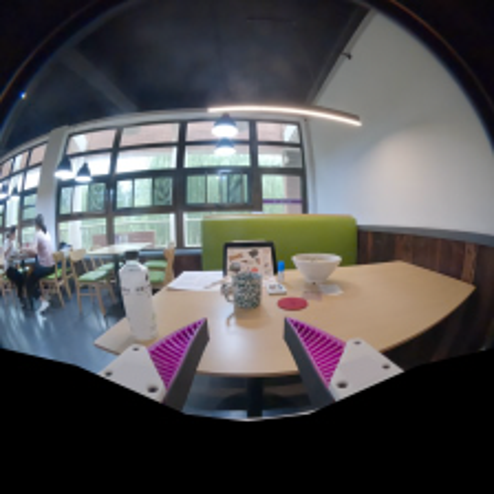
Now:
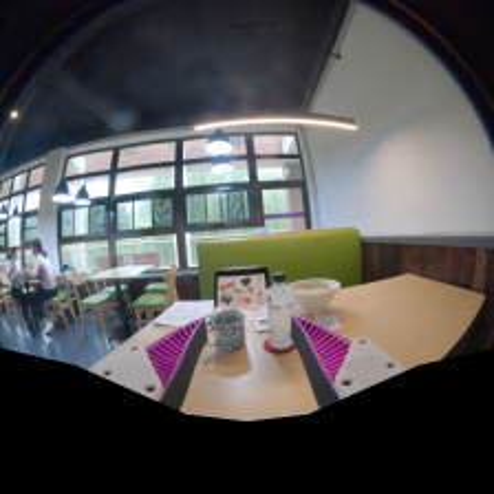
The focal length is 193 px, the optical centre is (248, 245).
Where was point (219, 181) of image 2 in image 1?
[218, 164]
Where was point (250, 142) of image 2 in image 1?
[253, 128]
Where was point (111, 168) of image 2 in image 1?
[113, 147]
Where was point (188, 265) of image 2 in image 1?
[185, 245]
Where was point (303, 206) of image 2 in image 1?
[301, 193]
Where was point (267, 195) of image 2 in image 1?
[266, 181]
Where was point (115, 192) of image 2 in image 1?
[116, 171]
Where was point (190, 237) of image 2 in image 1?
[188, 217]
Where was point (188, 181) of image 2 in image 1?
[189, 163]
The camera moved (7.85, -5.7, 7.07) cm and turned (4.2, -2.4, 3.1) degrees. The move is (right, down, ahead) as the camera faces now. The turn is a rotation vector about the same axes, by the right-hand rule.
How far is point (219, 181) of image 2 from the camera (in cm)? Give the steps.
In image 1: (218, 164)
Lens distortion: too large to triangulate
Depth by eye ≈ 323.7 cm
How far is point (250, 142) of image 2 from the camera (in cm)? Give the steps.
In image 1: (253, 128)
Lens distortion: too large to triangulate
Depth by eye ≈ 323.1 cm
